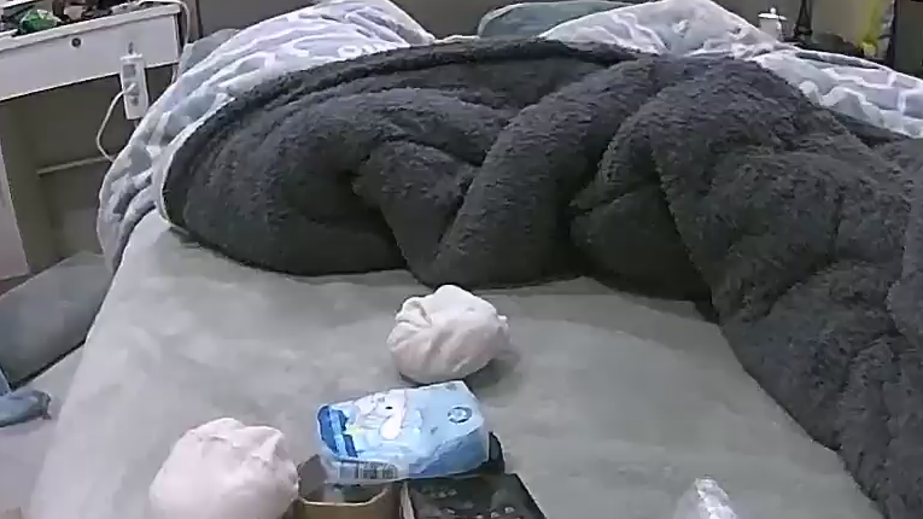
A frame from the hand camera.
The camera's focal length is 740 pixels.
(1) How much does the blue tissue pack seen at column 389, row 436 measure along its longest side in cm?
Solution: Approximately 7.7 cm
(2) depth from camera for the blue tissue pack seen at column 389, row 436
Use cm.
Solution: Approximately 34.0 cm
